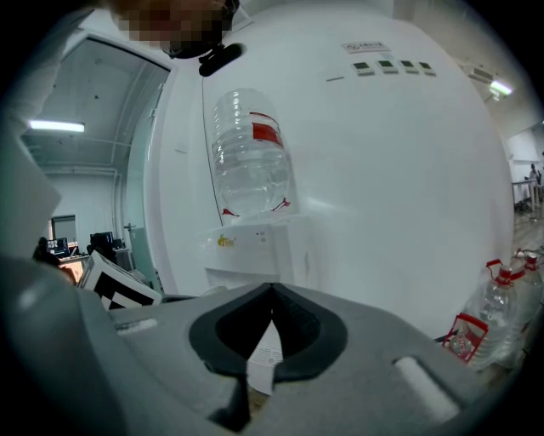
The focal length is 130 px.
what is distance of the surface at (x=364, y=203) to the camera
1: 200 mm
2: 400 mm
2: 400 mm
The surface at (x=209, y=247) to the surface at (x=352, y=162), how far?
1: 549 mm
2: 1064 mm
1: 549 mm
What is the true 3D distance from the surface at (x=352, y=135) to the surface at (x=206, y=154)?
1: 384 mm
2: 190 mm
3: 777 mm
3: 777 mm
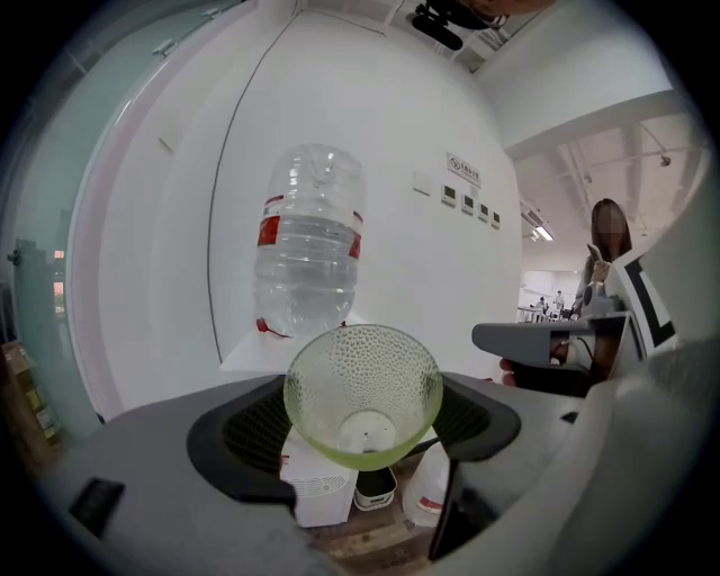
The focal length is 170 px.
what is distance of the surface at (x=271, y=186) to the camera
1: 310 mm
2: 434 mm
1: 310 mm
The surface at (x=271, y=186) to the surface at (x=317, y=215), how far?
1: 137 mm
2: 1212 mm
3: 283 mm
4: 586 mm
1: 137 mm
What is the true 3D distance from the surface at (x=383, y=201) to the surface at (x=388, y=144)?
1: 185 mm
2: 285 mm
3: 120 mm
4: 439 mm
2: 285 mm
